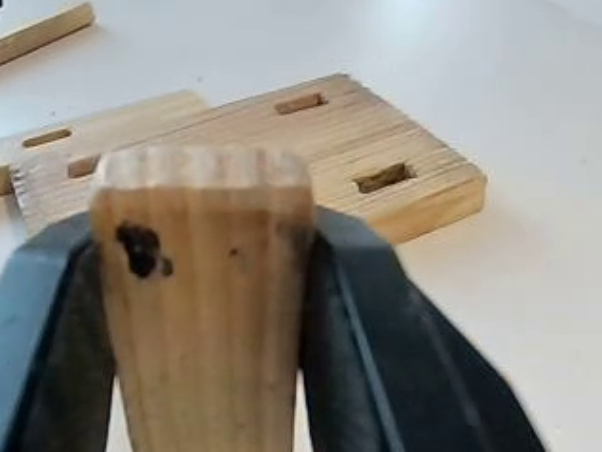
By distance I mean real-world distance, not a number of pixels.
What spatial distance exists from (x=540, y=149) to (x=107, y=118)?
0.275m

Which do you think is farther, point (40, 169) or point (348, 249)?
point (40, 169)

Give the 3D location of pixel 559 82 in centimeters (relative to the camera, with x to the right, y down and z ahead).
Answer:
(18.8, -10.7, 45.0)

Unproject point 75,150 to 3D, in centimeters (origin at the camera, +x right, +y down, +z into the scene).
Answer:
(-13.4, -4.4, 32.6)

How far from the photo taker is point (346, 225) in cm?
8.3

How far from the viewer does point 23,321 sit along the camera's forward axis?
0.205ft

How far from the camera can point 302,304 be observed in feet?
0.278

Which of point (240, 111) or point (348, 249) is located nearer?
point (348, 249)

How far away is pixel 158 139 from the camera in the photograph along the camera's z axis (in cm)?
33.7

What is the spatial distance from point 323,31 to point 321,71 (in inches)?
2.88

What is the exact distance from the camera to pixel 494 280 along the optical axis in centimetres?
30.2

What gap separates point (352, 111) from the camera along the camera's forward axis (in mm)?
370

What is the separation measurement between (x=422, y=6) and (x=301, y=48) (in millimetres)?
145

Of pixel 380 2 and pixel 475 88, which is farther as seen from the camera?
pixel 380 2

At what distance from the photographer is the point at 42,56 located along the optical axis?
45.9 cm

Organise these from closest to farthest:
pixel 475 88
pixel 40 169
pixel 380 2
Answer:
pixel 40 169, pixel 475 88, pixel 380 2

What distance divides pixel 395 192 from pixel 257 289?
0.789ft

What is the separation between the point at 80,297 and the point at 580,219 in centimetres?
32.2

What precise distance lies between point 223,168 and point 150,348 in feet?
0.097

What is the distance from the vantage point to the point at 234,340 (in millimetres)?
86

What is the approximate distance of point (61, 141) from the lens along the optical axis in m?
0.335

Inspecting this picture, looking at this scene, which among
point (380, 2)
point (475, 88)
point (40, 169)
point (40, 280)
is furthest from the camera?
point (380, 2)

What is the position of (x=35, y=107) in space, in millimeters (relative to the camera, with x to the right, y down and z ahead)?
(-195, -87, 398)
